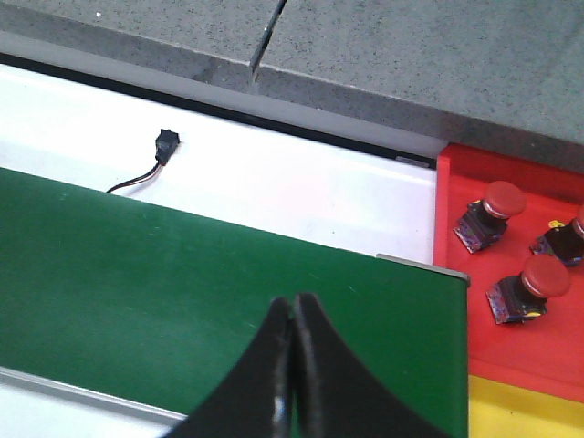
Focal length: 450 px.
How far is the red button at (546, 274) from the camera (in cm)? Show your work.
Physical size ~ 3.6 cm
Endpoints: (546, 255), (546, 297)
Apparent size = 297 - 255 = 42 px
Distance = focal length * physical size / apparent size = 450 * 3.6 / 42 = 38.6 cm
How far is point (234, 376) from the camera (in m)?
0.078
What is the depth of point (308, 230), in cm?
45.5
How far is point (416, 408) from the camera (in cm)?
30.9
